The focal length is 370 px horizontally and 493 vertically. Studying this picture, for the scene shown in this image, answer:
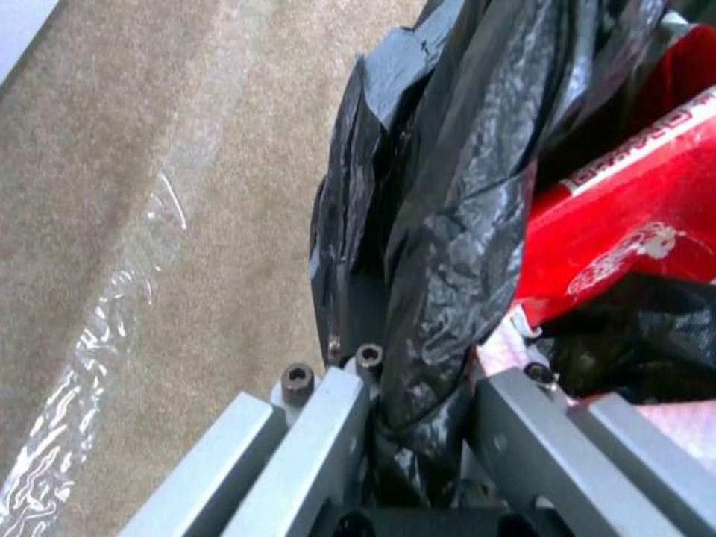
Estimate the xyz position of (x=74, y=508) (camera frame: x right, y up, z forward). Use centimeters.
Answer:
(-27.2, -17.4, 34.9)

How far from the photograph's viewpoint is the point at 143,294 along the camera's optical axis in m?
0.405

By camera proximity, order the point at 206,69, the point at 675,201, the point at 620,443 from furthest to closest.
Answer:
1. the point at 206,69
2. the point at 675,201
3. the point at 620,443

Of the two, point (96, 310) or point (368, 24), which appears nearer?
point (96, 310)

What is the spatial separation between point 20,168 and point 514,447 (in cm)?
50.6

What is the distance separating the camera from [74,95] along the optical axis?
1.358 feet

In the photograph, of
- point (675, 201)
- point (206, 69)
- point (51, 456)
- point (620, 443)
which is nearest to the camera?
point (620, 443)

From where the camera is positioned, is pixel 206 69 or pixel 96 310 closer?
pixel 96 310

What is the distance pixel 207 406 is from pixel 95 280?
15.7 cm

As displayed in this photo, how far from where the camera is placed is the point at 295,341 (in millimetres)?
454

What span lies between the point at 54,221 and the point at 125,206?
6.7 cm

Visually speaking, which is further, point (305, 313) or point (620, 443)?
point (305, 313)

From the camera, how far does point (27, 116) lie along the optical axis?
15.49 inches

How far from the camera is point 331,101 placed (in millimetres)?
545

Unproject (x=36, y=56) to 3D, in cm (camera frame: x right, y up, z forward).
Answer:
(-36.0, 17.9, 40.7)

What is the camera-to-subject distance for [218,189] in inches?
18.02

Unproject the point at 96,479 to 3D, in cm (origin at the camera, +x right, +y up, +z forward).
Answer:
(-25.9, -15.8, 36.0)

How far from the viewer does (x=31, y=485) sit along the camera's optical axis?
1.128ft

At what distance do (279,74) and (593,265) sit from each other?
1.570 feet

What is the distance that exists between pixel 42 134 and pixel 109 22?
132mm

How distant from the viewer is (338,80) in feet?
1.821

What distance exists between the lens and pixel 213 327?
16.71 inches

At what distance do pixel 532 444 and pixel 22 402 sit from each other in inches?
18.23
